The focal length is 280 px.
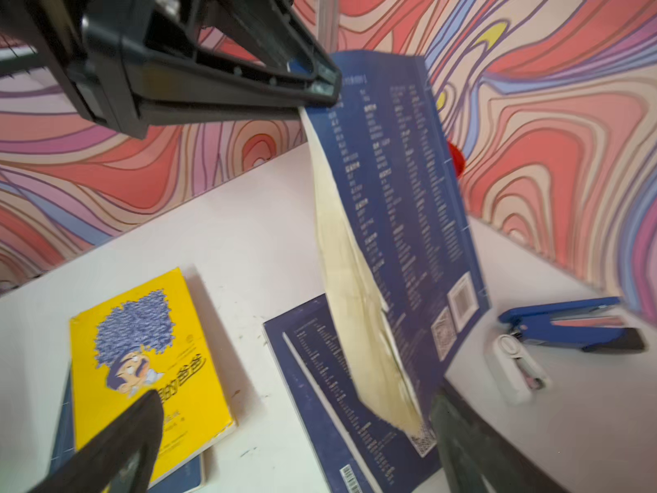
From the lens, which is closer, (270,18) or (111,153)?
(270,18)

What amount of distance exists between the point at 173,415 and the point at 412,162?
0.306 meters

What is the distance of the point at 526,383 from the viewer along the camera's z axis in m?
0.343

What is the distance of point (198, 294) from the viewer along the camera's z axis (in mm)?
384

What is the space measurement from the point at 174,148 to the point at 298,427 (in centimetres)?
48.1

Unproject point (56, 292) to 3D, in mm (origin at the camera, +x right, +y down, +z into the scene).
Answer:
(-401, 63, 365)

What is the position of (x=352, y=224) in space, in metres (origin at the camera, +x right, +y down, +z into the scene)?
(0.011, -0.010, 0.140)

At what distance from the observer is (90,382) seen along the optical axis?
274 mm

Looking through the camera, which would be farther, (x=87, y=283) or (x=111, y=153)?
(x=111, y=153)

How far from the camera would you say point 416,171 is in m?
0.191

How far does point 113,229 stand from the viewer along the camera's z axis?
487mm

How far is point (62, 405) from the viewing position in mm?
281

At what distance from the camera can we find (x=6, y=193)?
35.2 centimetres

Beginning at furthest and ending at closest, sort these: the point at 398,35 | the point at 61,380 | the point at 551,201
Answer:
the point at 398,35, the point at 551,201, the point at 61,380

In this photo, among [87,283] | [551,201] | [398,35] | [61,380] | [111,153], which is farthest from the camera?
[398,35]

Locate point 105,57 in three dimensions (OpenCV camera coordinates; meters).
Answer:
(-0.072, -0.057, 0.082)

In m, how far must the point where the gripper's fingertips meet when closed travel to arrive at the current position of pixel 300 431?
0.246

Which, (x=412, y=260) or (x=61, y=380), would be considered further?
(x=61, y=380)

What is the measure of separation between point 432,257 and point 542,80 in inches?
15.11

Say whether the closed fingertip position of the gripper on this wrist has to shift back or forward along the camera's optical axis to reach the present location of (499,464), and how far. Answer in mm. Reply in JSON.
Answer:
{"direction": "back", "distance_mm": 26}

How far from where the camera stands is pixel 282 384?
326 millimetres

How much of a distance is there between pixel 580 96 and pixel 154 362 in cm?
61.5

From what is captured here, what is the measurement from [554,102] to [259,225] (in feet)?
1.520

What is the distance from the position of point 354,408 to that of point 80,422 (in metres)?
0.280

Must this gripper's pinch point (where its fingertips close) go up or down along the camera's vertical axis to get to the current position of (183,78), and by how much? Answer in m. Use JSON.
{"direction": "up", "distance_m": 0.106}

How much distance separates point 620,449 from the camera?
32.5 centimetres

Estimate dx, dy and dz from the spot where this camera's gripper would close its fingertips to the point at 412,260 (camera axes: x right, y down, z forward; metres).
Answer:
(0.060, -0.043, 0.081)
